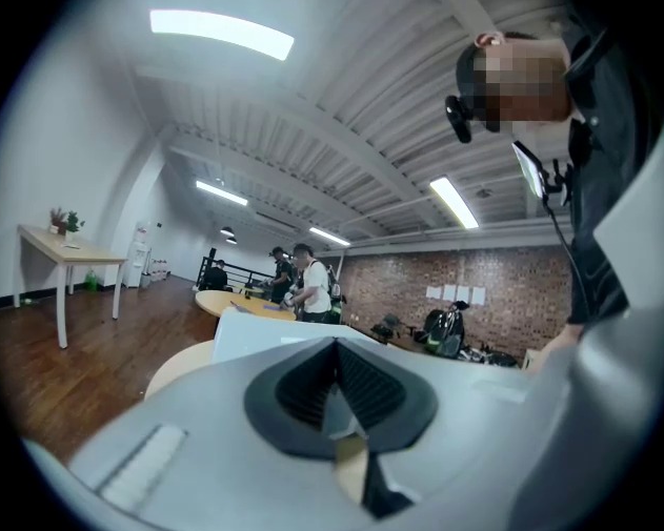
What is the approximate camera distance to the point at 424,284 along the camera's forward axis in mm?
2997

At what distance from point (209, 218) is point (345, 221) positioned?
13.498 ft

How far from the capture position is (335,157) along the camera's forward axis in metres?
2.032

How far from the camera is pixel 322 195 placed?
2.997 m

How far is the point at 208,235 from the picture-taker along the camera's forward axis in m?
4.051

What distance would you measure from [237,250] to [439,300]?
5.291m

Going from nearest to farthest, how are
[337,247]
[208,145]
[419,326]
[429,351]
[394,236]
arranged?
[429,351] < [208,145] < [419,326] < [394,236] < [337,247]

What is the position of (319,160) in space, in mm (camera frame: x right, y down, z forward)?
(-192, -1616, 2154)

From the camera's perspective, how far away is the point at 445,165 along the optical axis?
1581mm

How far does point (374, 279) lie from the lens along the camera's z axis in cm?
419.0

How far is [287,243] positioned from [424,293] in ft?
13.735

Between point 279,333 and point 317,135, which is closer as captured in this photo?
point 279,333

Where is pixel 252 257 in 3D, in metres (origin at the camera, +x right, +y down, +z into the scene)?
(-2.427, -0.250, 4.501)

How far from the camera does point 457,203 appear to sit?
141.9 cm

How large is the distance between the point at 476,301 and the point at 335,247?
3.967 m

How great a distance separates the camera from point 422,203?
2282mm

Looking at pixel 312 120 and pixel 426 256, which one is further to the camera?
pixel 426 256
